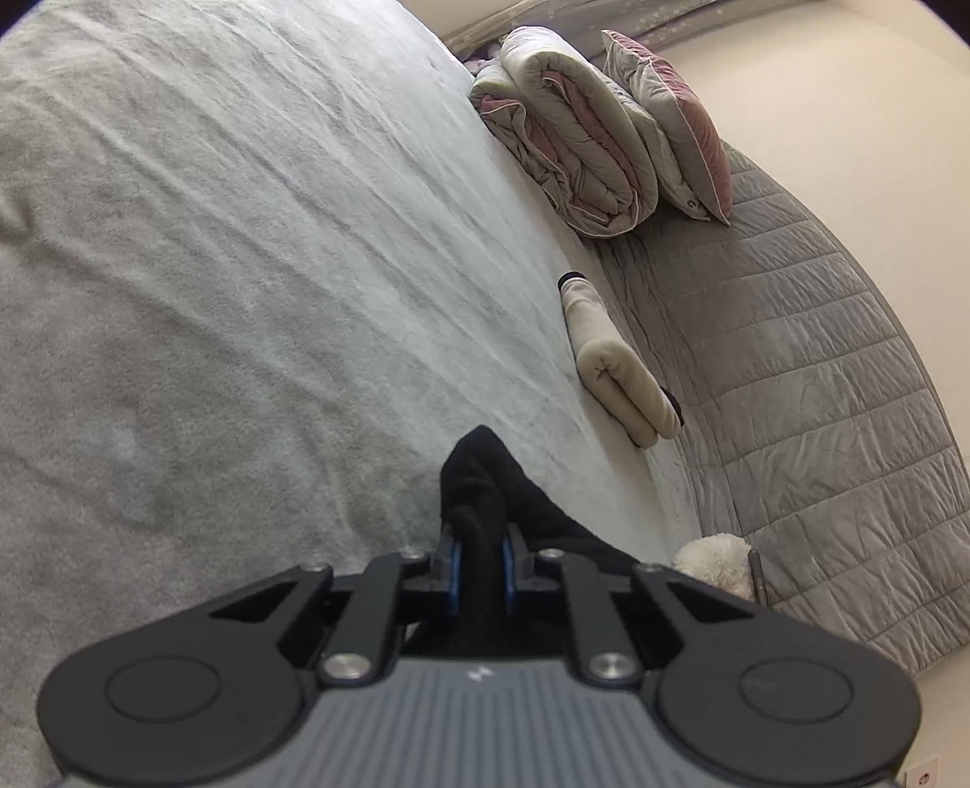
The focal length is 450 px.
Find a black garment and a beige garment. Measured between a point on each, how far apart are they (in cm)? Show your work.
Black garment: at (486, 491), depth ≈ 17.1 cm
Beige garment: at (611, 368), depth ≈ 47.4 cm
Gap in the image plane ≈ 16.6 cm
Depth gap = 47.4 - 17.1 = 30.3 cm
Distance = √(gap in the image plane² + depth gap²) = √(16.6² + 30.3²) = 34.5 cm
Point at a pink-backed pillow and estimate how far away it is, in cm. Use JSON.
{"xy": [648, 77], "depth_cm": 81.8}
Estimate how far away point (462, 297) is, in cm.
30.5
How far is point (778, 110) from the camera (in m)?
1.113
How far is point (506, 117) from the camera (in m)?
0.772
